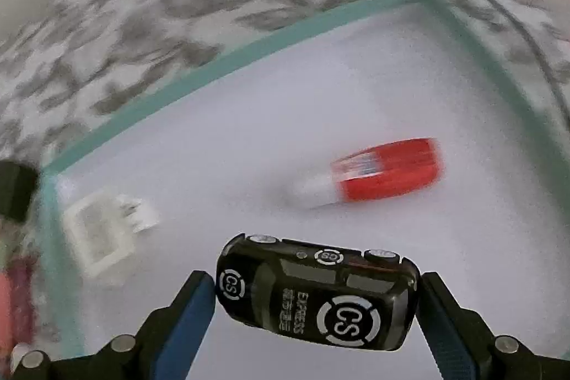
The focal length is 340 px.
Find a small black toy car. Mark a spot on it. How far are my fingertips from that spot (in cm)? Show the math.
Where the fingertips would meet: at (313, 278), depth: about 12.9 cm
Small black toy car: at (318, 295), depth: about 9.6 cm
Ahead = object depth - fingertip depth = 9.6 - 12.9 = -3.3 cm
Right of the fingertips: about 0.1 cm
Down from the fingertips: about -0.4 cm
Total distance = sqrt(ahead^2 + right^2 + down^2) = sqrt((-3.3)^2 + 0.1^2 + (-0.4)^2) = 3.3 cm
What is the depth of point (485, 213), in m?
0.159
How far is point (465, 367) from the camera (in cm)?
7.0
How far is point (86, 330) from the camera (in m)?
0.160
